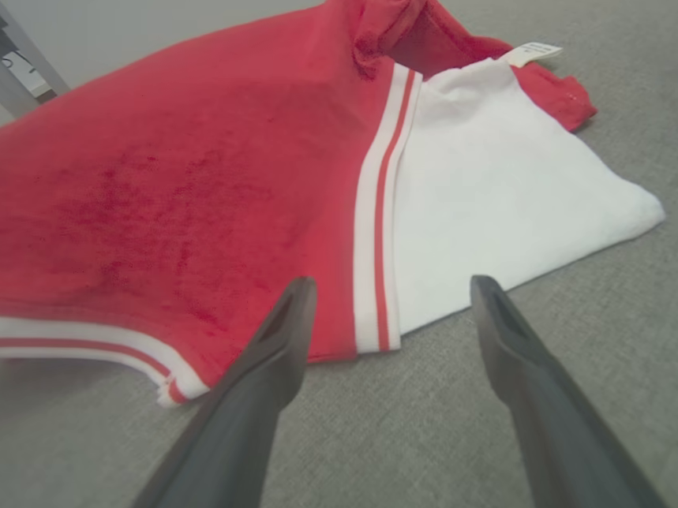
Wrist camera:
Operator: In terms of depth, which comes first from the camera: the spot at pixel <39, 69> or the spot at pixel <271, 284>? Reply in plain English.
Robot: The spot at pixel <271, 284> is closest.
Operator: Work out how far the spot at pixel <563, 238> is from the camera's viewpoint. No need to be exact. Reply in plain English.
Robot: About 14 cm.
Operator: whats closer to the camera the garment located at <155, 204> or the spot at pixel <668, 418>
Reply in plain English.
Robot: The spot at pixel <668, 418> is nearer the lens.
Operator: How far off is the spot at pixel <585, 123> from whoever took this picture? No need to be exact. Reply in plain English.
Robot: It's roughly 18 cm from the lens.
Operator: how far is it the garment located at <155, 204> to the spot at pixel <563, 238>
No need to be exact. Reply in plain English.
Robot: I'd say 16 cm.
